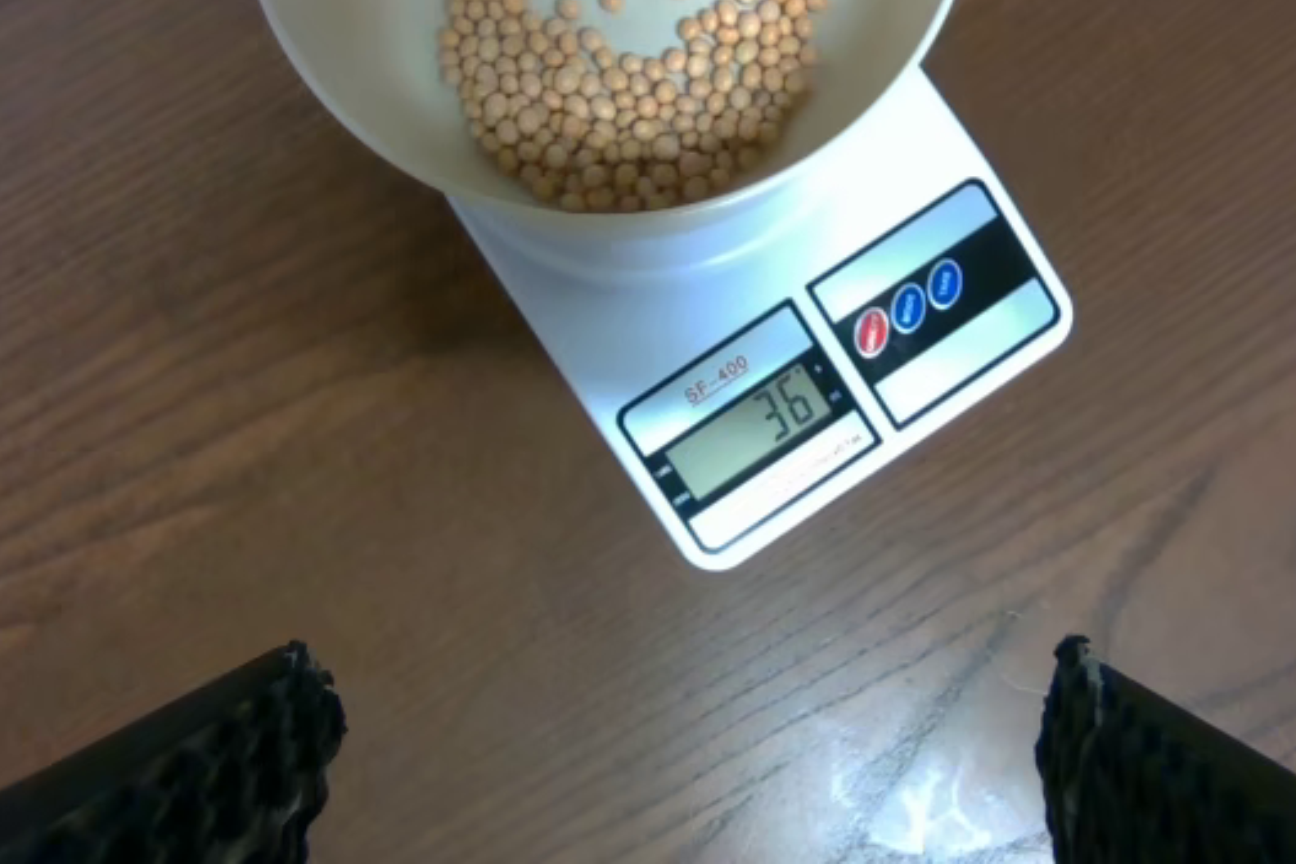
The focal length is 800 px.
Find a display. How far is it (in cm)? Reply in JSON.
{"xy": [784, 408], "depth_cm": 25.4}
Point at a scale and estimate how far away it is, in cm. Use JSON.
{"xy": [850, 310], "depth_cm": 25.4}
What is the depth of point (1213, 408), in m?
0.273
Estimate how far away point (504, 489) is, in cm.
26.9
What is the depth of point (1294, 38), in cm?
28.2
